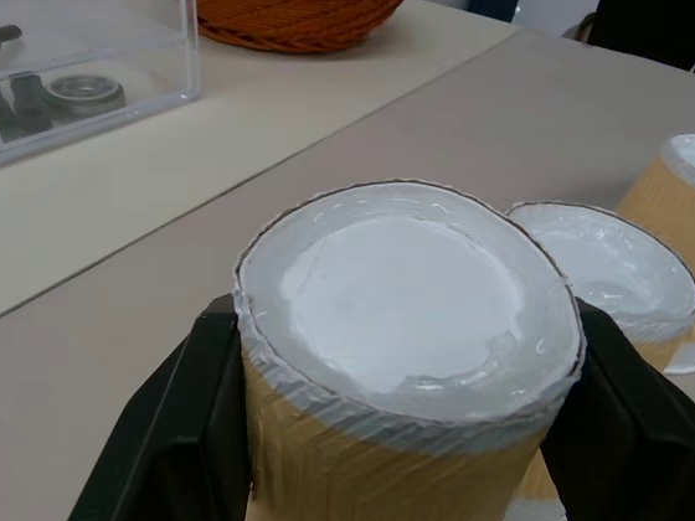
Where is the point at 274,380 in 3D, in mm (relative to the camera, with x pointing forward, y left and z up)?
(63, 9, -16)

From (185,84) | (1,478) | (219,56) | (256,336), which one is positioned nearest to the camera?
(256,336)

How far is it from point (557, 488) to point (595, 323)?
27mm

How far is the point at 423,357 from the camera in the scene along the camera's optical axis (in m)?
0.066

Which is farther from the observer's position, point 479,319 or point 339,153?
point 339,153

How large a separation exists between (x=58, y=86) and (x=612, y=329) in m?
0.320

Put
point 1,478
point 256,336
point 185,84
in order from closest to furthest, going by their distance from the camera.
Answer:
point 256,336 → point 1,478 → point 185,84

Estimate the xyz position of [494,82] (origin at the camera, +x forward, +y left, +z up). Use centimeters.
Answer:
(48.1, -14.4, 17.5)

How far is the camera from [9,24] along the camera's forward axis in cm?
25.4

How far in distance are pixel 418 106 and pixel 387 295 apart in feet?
1.199

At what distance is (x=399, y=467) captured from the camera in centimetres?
6.1

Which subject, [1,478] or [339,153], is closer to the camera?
[1,478]

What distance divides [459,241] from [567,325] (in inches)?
0.84

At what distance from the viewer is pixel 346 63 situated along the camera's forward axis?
465mm

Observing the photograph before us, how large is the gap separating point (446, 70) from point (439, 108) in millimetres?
104

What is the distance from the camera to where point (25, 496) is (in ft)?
0.461

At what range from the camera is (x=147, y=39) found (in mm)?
321

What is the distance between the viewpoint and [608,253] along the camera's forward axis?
0.422 feet

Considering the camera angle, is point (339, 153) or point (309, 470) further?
point (339, 153)

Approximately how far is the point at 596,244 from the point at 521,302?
0.072 metres

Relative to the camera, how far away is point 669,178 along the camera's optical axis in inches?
7.38

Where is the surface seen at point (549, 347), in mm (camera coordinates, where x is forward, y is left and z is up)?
(67, -28, -12)

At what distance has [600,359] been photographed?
0.234 ft
